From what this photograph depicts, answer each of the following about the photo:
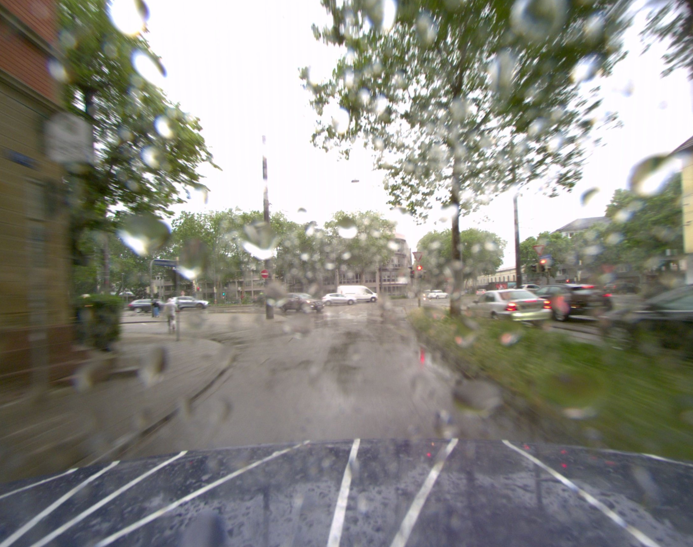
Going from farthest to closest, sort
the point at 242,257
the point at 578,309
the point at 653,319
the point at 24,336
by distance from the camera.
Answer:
the point at 242,257
the point at 578,309
the point at 653,319
the point at 24,336

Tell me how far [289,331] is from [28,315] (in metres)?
9.02

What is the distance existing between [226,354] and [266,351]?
3.81ft

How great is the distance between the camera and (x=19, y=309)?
4398mm

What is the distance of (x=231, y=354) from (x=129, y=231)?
8.70 m

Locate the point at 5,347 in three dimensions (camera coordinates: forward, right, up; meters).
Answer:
(4.13, -4.72, -1.04)

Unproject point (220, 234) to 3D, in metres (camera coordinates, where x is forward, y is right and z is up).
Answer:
(56.01, -23.58, 7.10)

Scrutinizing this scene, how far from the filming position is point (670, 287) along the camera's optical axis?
27.1ft

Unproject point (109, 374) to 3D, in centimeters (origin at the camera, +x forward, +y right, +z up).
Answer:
(535, -433, -187)

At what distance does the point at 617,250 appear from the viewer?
55.6m

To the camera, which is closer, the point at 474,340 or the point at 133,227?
the point at 474,340

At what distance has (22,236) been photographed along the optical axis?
4.56 m

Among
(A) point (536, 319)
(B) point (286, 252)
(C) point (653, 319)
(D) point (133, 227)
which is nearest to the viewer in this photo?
(C) point (653, 319)

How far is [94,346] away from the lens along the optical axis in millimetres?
7459

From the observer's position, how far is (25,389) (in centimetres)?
424

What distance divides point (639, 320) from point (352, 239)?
179 feet

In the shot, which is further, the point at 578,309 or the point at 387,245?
the point at 387,245

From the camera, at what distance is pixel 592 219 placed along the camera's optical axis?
2707 inches

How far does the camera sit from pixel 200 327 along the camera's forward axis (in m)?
17.2

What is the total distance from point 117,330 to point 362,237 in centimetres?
5295

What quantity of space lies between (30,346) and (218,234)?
2195 inches

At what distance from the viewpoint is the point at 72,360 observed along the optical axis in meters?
5.17

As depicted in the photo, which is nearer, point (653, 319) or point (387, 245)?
point (653, 319)
